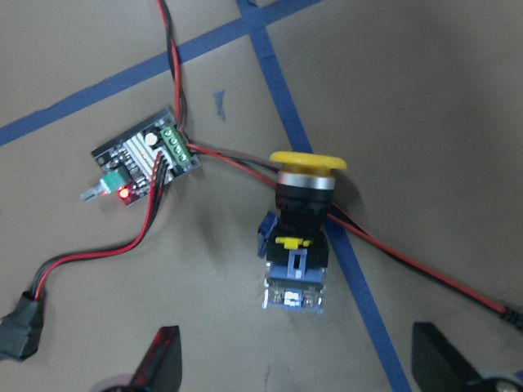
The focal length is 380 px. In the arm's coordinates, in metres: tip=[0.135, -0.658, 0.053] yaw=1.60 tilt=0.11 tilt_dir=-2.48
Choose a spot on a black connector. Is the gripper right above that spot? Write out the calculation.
Black connector: pixel (20, 327)
Where the gripper would land: (293, 313)
Offset right in the image ~ -0.154 m
Offset up in the image ~ -0.014 m
Image right, in the arm's axes = (cos(yaw), sin(yaw)) = (cos(1.60), sin(1.60)) = (-0.029, 1.000)
Image up, in the arm's axes = (-sin(yaw), cos(yaw)) = (-1.000, -0.029)
Move = offset right * image right + offset up * image up = -0.154 * (-0.029, 1.000) + (-0.014) * (-1.000, -0.029) = (0.018, -0.154) m
Target = tip + move = (0.135, -0.658) + (0.018, -0.154) = (0.153, -0.812) m
Length of the move = sqrt(0.018**2 + (-0.154)**2) = 0.155 m
Lined up (within 0.02 m)? 0.155 >= 0.02, so no
